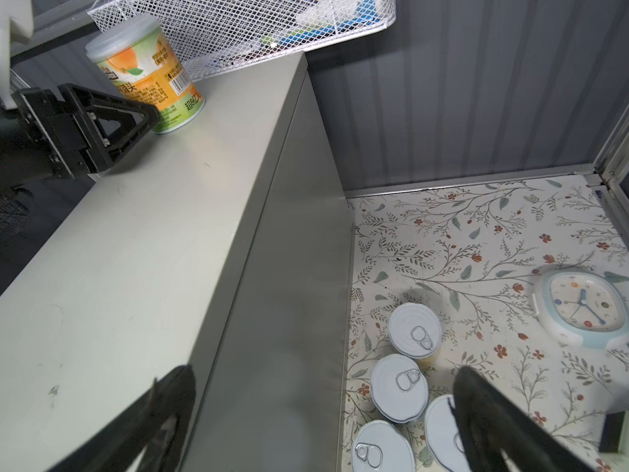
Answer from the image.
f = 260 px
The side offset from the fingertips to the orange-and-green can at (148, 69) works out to 17.6 centimetres left.
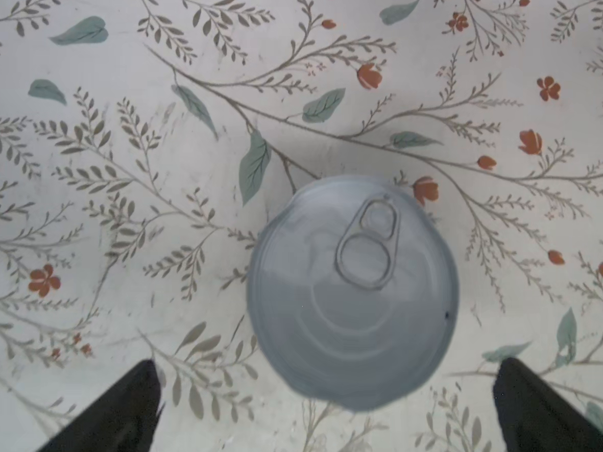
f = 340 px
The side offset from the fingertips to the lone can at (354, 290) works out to 1.1 centimetres right.
